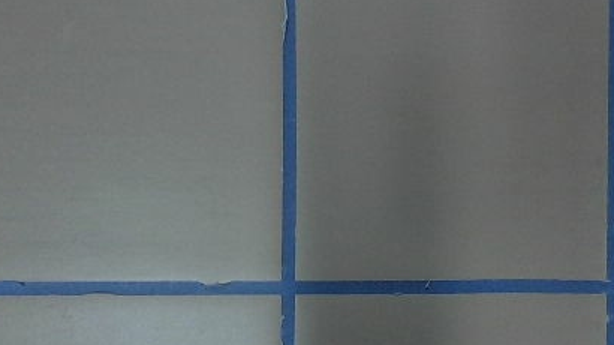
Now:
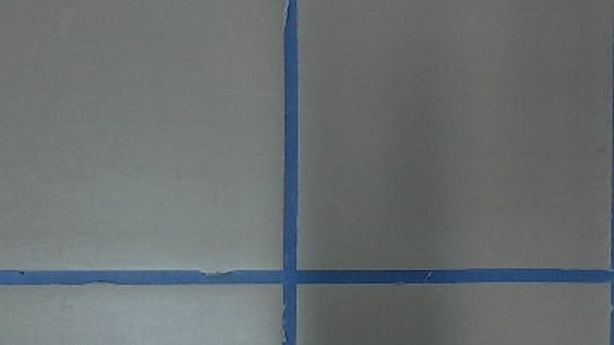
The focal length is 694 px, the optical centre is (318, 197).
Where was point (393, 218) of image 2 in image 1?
[390, 229]
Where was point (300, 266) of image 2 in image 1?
[298, 277]
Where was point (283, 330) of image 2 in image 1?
[282, 341]
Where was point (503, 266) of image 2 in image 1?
[500, 277]
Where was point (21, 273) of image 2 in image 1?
[22, 284]
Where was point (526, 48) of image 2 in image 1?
[522, 61]
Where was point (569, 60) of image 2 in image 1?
[565, 73]
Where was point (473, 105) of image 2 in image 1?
[470, 118]
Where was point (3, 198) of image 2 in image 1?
[4, 209]
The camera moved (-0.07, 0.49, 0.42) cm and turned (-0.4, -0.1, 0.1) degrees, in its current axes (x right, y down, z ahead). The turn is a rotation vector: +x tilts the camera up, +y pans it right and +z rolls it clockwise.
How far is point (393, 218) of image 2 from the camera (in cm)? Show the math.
In image 1: (390, 229)
Lens distortion: small
Corrected for the turn = (390, 229) rotated by (0.4, 0.1, -0.1) degrees = (391, 224)
Parallax in y = 224 − 218 = 6 px, too small to triangulate
Depth by eye ≈ 50.4 cm
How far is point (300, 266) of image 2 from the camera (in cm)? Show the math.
In image 1: (298, 277)
Lens distortion: small
Corrected for the turn = (298, 277) rotated by (0.4, 0.1, -0.1) degrees = (299, 272)
Parallax in y = 272 − 266 = 6 px, too small to triangulate
Depth by eye ≈ 50.0 cm
